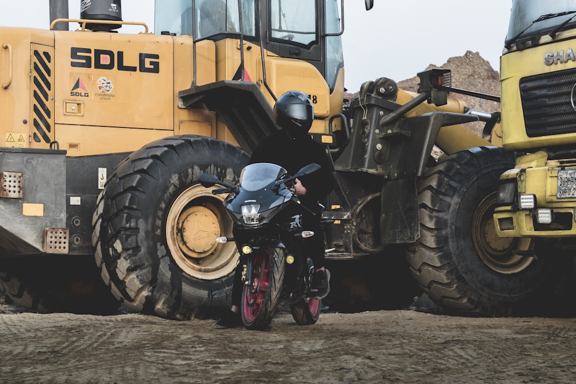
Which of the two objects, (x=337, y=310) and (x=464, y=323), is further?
(x=337, y=310)

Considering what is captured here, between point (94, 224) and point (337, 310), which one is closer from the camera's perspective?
point (94, 224)

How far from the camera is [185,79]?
31.3ft

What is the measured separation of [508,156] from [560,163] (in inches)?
74.6

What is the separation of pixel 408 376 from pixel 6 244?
473 centimetres

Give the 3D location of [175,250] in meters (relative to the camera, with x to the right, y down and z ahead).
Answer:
(-1.02, 0.52, 8.36)

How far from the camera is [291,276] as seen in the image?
7168 millimetres

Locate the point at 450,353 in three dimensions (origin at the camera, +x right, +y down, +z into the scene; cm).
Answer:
(103, 102, 586)

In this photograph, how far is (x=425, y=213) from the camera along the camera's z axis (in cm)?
961

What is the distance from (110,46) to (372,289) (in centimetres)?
446

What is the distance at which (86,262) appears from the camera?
1004cm

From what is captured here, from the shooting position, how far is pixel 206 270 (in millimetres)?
8516

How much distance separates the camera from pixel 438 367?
5.34 metres

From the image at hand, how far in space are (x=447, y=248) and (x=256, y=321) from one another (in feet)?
10.4

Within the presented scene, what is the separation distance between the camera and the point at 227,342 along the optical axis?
6.23m

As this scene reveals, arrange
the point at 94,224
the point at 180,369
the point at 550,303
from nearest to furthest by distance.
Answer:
the point at 180,369, the point at 94,224, the point at 550,303

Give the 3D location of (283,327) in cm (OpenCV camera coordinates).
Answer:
(-3, 108, 737)

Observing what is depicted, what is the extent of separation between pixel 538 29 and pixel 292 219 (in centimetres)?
307

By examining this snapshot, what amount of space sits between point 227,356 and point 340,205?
443 cm

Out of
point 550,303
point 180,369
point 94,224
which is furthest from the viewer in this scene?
point 550,303

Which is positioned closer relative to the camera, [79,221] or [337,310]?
[79,221]

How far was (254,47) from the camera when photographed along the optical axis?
973 centimetres

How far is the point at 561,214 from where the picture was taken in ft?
26.2
